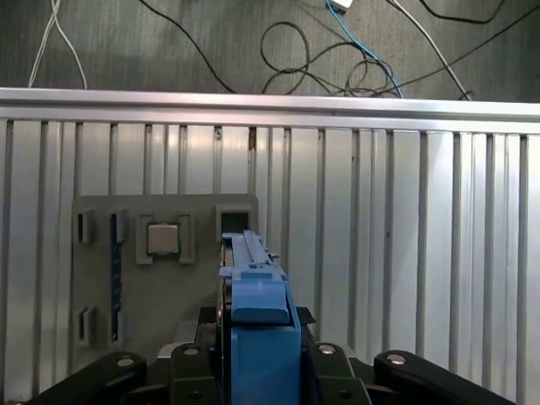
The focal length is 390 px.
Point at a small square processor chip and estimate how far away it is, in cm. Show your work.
Position in the image: (162, 239)
Edge pixels: (163, 223), (163, 254)
Span in pixels = 254 - 223 = 31 px
Physical span ≈ 3.4 cm
Depth = focal length · physical span / span in pixels = 390 · 3.4 / 31 = 42.8 cm
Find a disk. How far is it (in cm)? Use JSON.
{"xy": [253, 312], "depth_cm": 12.1}
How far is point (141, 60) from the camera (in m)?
1.295
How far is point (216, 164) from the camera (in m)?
0.447
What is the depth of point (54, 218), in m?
0.440
